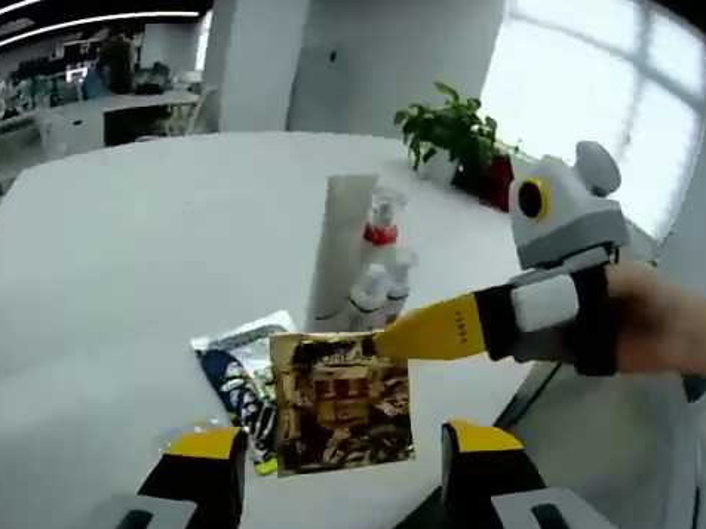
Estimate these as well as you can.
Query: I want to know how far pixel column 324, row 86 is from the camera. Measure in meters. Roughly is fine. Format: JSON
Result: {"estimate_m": 3.13}
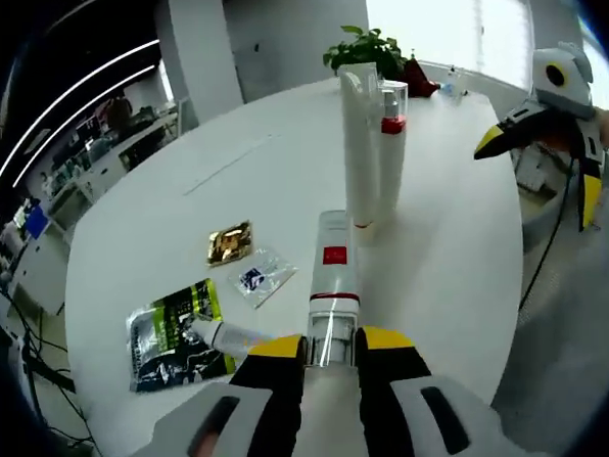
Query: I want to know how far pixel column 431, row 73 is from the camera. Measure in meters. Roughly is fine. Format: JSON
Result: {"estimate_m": 1.47}
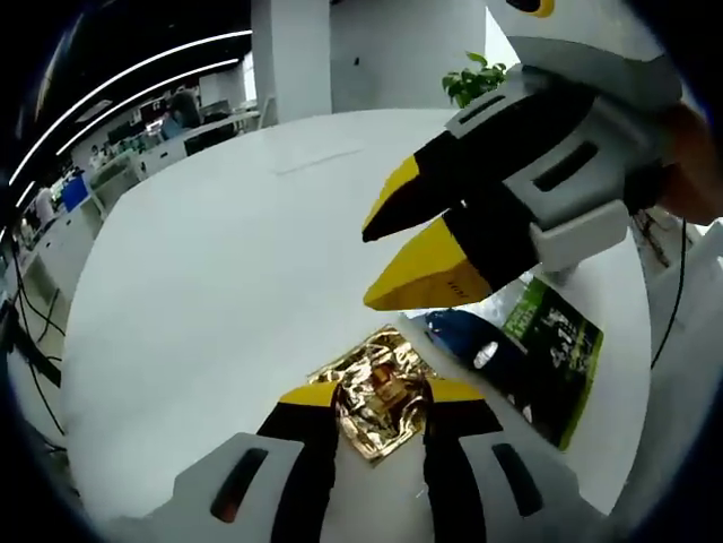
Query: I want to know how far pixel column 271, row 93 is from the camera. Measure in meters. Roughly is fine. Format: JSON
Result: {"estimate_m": 1.93}
